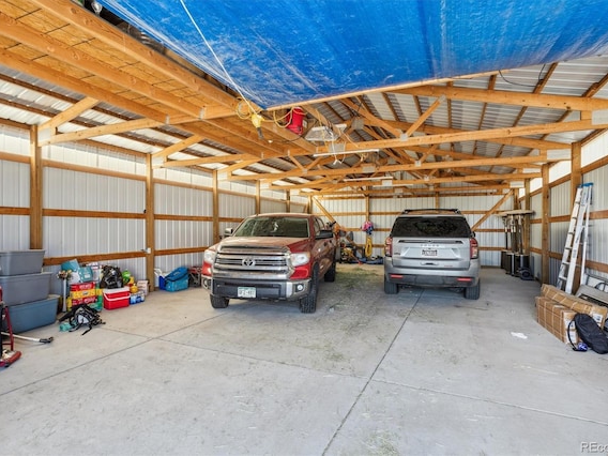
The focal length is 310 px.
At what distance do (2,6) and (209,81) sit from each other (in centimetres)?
185

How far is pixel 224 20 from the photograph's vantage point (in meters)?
1.78

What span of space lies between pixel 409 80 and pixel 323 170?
6.36 m

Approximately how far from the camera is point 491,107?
18.5 feet

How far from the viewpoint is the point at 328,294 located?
6936 mm

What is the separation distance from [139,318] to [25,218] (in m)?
2.76

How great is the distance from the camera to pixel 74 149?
635cm

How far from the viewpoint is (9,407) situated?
2602 mm

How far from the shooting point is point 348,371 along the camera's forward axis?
125 inches

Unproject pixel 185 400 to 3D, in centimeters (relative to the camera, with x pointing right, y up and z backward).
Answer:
(-102, -150, -266)

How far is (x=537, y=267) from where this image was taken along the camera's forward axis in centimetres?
896

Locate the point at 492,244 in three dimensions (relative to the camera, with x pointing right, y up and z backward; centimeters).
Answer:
(822, -72, -1315)

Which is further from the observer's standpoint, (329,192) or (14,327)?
(329,192)

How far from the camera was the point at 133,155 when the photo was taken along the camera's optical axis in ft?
24.5

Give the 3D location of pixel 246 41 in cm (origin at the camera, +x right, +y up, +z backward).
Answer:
(-37, 120, -197)

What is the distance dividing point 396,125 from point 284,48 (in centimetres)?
612

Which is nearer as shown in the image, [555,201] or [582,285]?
[582,285]

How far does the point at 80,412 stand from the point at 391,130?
5884mm

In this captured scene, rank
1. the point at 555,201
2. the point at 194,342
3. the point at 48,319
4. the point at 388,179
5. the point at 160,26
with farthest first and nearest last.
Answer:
the point at 388,179
the point at 555,201
the point at 48,319
the point at 194,342
the point at 160,26

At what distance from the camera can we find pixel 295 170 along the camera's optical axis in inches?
369

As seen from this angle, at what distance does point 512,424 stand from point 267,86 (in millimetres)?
3296

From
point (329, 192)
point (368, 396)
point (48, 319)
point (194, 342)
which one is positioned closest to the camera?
point (368, 396)

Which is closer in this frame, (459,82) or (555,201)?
(459,82)
